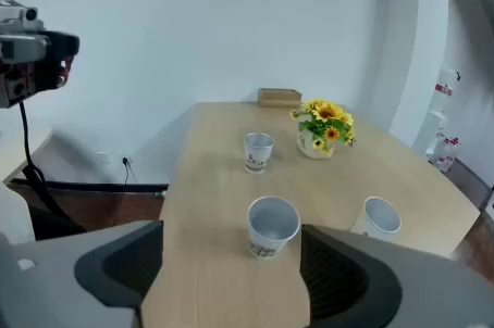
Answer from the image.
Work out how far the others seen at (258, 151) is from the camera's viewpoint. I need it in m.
0.385
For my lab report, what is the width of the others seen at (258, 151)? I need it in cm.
6.6
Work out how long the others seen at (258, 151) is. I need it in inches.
3.9
